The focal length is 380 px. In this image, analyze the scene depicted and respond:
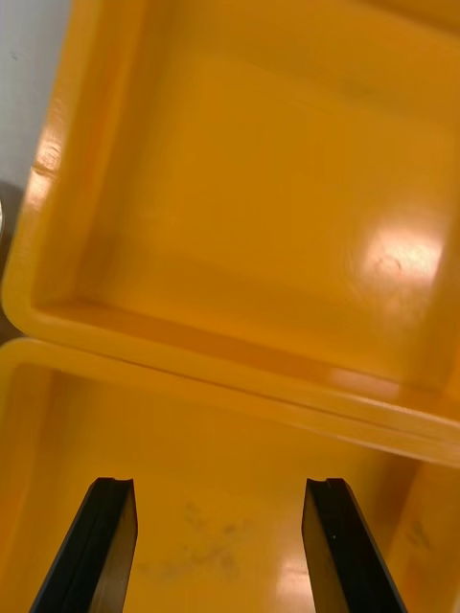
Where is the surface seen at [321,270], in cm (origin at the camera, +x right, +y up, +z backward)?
(7.6, 2.7, -29.0)

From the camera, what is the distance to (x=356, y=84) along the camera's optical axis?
28.0 centimetres

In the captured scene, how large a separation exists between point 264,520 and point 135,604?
0.408ft

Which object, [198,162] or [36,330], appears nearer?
[36,330]

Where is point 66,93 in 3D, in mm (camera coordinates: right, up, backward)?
(-86, 118, -208)

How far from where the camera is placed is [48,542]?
0.965ft

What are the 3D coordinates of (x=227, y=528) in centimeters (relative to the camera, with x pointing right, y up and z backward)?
(0.5, -17.9, -30.3)

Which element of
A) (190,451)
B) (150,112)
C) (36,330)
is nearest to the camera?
(36,330)

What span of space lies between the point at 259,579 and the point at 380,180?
0.335 m

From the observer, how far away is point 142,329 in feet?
0.796

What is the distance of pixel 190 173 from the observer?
27.7 cm

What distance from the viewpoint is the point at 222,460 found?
29.8 cm

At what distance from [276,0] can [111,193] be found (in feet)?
0.604

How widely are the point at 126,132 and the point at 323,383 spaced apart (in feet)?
0.726

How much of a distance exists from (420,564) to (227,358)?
0.779ft

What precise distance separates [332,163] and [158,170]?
5.10 inches

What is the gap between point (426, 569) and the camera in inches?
11.37

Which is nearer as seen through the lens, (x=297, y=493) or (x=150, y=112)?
(x=150, y=112)

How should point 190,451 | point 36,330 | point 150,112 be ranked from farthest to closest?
1. point 190,451
2. point 150,112
3. point 36,330

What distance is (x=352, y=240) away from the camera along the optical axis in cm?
29.0

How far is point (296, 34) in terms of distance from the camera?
274 mm

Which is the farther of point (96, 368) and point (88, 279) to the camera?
point (88, 279)

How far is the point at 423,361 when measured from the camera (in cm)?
30.3
